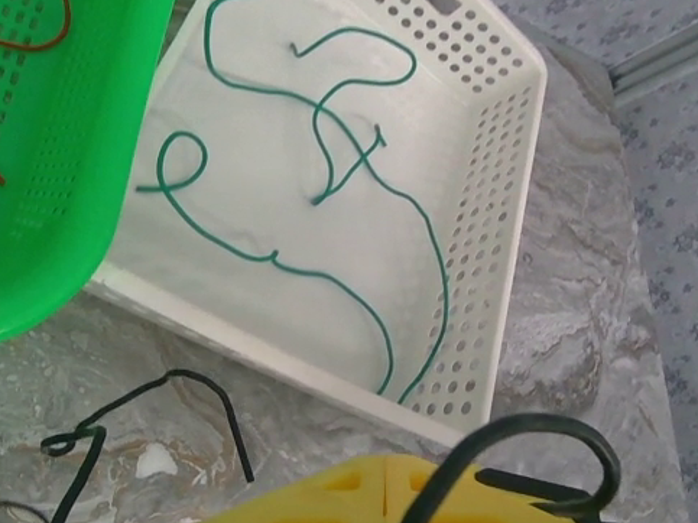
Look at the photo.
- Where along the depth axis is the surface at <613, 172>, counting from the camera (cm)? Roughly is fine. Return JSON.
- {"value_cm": 68}
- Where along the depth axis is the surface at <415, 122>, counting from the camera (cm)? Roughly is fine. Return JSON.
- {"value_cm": 48}
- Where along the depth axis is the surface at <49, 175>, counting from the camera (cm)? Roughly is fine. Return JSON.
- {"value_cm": 26}
